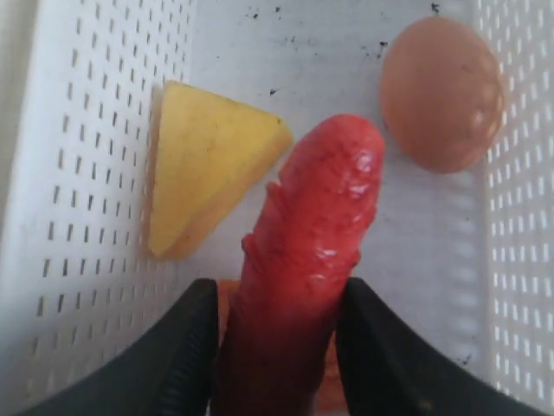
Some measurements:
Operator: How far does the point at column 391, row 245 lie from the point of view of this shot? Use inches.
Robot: 6.7 in, roughly.
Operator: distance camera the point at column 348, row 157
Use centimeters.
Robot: It's 9.5 cm away.
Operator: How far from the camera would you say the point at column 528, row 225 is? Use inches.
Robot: Maybe 5.3 in.
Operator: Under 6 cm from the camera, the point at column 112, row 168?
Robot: No
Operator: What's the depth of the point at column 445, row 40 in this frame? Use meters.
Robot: The depth is 0.147 m.
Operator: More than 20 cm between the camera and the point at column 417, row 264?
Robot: No
